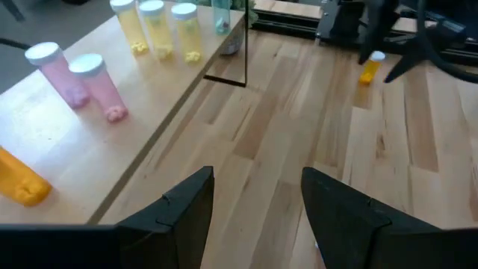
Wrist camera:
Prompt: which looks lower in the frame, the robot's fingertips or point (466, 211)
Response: point (466, 211)

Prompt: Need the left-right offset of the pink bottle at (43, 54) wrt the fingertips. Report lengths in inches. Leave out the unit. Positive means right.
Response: -7.1

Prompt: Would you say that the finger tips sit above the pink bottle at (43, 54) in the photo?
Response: no

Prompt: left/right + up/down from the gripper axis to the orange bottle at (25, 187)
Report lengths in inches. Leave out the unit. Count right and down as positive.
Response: (-6.6, 1.6)

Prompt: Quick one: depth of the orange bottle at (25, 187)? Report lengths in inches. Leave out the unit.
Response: 6.9

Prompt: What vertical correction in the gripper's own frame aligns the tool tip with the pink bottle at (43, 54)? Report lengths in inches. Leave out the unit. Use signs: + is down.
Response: -2.0

